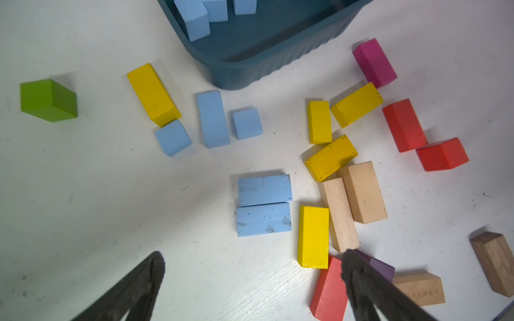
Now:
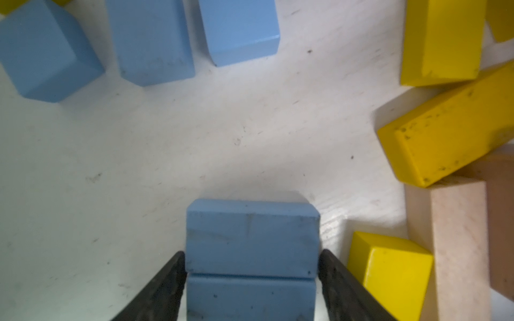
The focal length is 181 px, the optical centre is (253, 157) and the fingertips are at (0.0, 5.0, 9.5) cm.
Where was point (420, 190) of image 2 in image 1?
[320, 183]
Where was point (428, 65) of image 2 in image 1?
[314, 137]
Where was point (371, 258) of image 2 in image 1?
[304, 211]
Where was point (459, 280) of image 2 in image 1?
[341, 218]
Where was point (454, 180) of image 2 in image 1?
[333, 178]
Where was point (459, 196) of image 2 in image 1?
[333, 183]
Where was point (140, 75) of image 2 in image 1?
[212, 144]
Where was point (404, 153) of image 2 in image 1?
[312, 168]
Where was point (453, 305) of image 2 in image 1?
[341, 230]
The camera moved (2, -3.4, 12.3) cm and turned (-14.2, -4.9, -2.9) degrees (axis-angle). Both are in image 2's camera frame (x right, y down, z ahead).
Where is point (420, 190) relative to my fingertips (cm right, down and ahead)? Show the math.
Match in image 1: (320, 183)
Lens distortion: small
Corrected for the turn = (320, 183) rotated by (14.2, 4.9, 2.9) degrees = (337, 142)
Disparity in x = 337 - 420 = -83 px
Pixels from centre = 337 - 253 = 84 px
Depth = (focal length × move right - pixels from centre × move ahead) / disparity = (181 × 2 - 84 × 12.3) / (-83) = (362 - 1033.2) / (-83) = -671.2 / (-83) = 8.1 cm
Right of the camera = (x - centre x) × depth / focal length = (420 - 253) × 8.1 / 181 = 7.5 cm
Down from the camera = (y - centre y) × depth / focal length = (190 - 157) × 8.1 / 181 = 1.5 cm
Offset = (right, down, depth) - fingertips = (7.5, 1.5, 8.1) - (0.0, 5.0, 9.5) = (7.5, -3.5, -1.4) cm
Would the fingertips close on that exact spot? no
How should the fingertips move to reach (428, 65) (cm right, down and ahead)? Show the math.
Match in image 1: (314, 137)
Lens distortion: small
Corrected for the turn = (314, 137) rotated by (14.2, 4.9, 2.9) degrees = (338, 92)
Disparity in x = 338 - 428 = -90 px
Pixels from centre = 338 - 253 = 85 px
Depth = (focal length × move right - pixels from centre × move ahead) / disparity = (181 × 2 - 85 × 12.3) / (-90) = (362 - 1045.5) / (-90) = -683.5 / (-90) = 7.6 cm
Right of the camera ≈ 7.4 cm
Down from the camera ≈ -3.7 cm
Offset = (right, down, depth) - fingertips = (7.4, -3.7, 7.6) - (0.0, 5.0, 9.5) = (7.4, -8.7, -1.9) cm
Would the fingertips close on that exact spot? no
